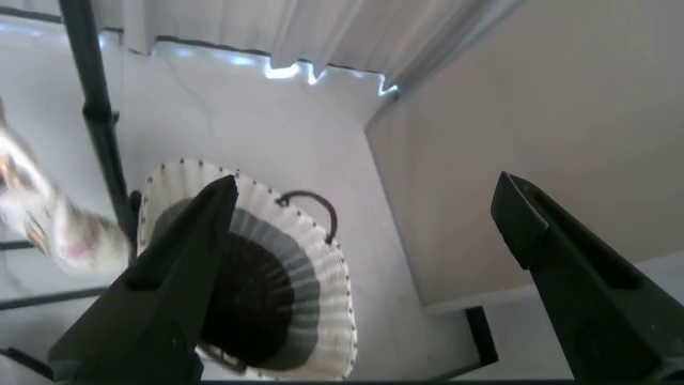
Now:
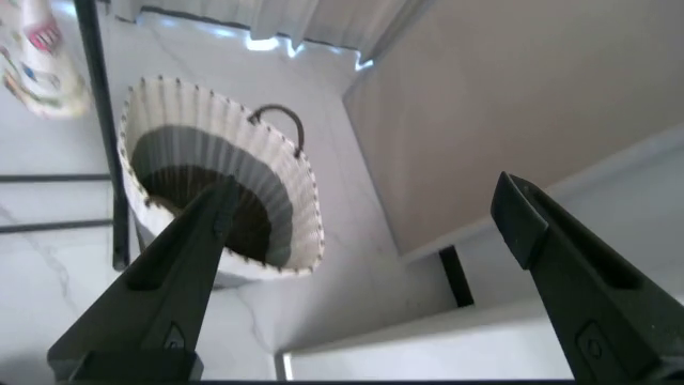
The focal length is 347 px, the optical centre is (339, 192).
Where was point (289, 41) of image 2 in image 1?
[310, 66]
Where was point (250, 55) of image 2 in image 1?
[269, 84]
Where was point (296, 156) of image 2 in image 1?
[328, 242]
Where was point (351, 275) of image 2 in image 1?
[372, 330]
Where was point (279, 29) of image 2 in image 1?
[301, 55]
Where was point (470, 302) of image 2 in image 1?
[495, 359]
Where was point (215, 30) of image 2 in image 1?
[233, 58]
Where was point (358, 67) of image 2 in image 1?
[382, 93]
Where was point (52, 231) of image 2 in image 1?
[65, 300]
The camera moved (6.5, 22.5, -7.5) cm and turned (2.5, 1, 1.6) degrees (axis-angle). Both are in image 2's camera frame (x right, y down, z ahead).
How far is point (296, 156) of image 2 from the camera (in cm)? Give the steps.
Match in image 1: (328, 242)
Lens distortion: small
With the camera's turn undone = (328, 242) rotated by (-2.5, -1, -1.6) degrees = (323, 258)
Disparity in y = 258 - 156 = 102 px
Pixels from centre = 258 - 192 = 66 px
Depth = (focal length × move down - pixels from centre × move ahead) / disparity = (347 × 22.5 - 66 × (-7.5)) / 102 = (7807.5 - (-495)) / 102 = 8302.5 / 102 = 81.4 cm
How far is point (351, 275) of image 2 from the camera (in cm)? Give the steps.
Match in image 1: (372, 330)
Lens distortion: small
With the camera's turn undone = (372, 330) rotated by (-2.5, -1, -1.6) degrees = (371, 347)
Disparity in y = 347 - 275 = 72 px
Pixels from centre = 347 - 192 = 155 px
Depth = (focal length × move down - pixels from centre × move ahead) / disparity = (347 × 22.5 - 155 × (-7.5)) / 72 = (7807.5 - (-1162.5)) / 72 = 8970 / 72 = 124.6 cm
